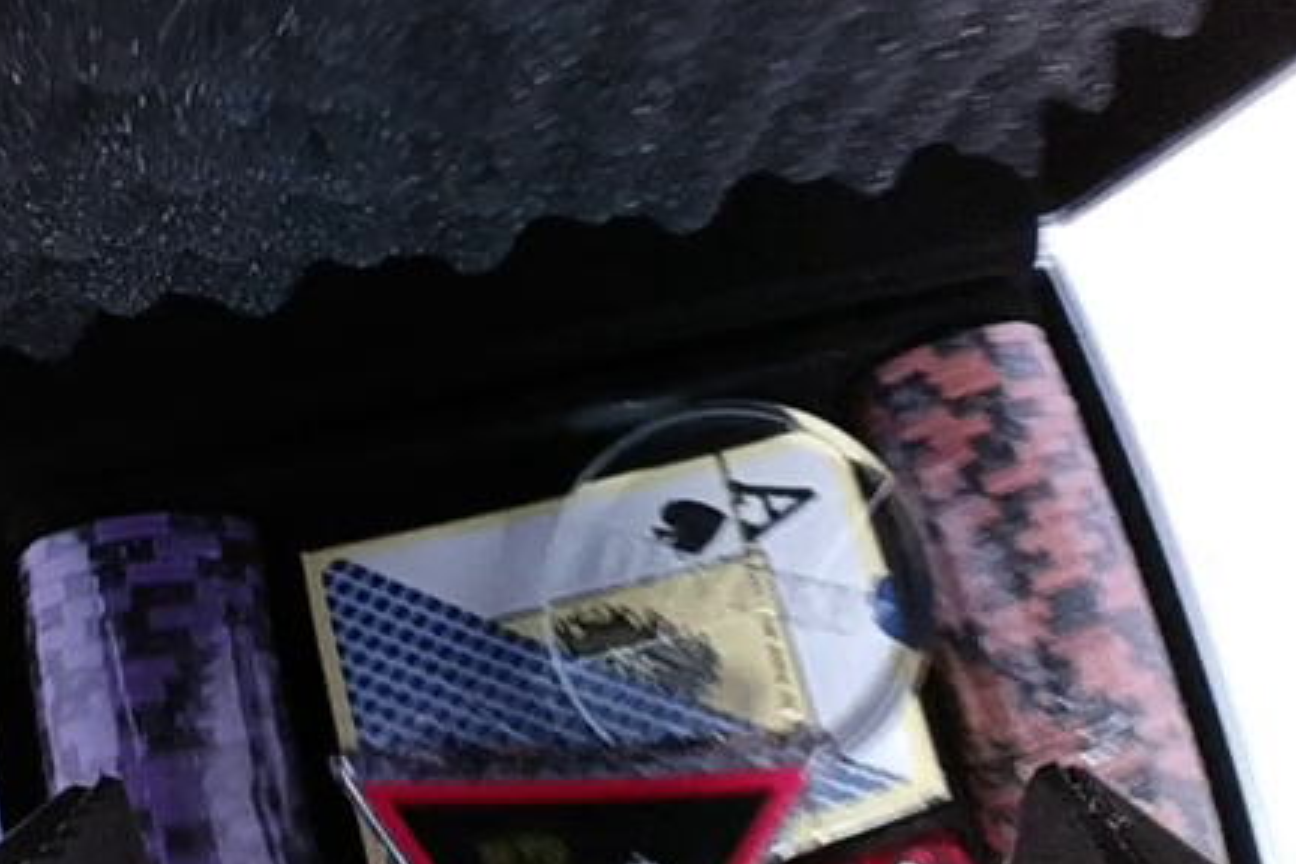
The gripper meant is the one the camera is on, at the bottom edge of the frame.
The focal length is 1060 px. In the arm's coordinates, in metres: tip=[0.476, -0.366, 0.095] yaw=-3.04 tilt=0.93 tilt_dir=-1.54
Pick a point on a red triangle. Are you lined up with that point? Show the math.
Red triangle: pixel (748, 802)
Spot straight below the gripper: (542, 843)
Offset right in the image ≈ 0.029 m
Offset up in the image ≈ 0.004 m
Image right, in the arm's axes = (cos(yaw), sin(yaw)) = (cos(-3.04), sin(-3.04)) = (-0.995, -0.101)
Image up, in the arm's axes = (-sin(yaw), cos(yaw)) = (0.101, -0.995)
Move = offset right * image right + offset up * image up = 0.029 * (-0.995, -0.101) + 0.004 * (0.101, -0.995) = (-0.028, -0.007) m
Target = tip + move = (0.476, -0.366) + (-0.028, -0.007) = (0.448, -0.373) m
Distance to move = sqrt((-0.028)^2 + (-0.007)^2) = 0.029 m
Lined up (within 0.02 m)? 0.029 >= 0.02, so no
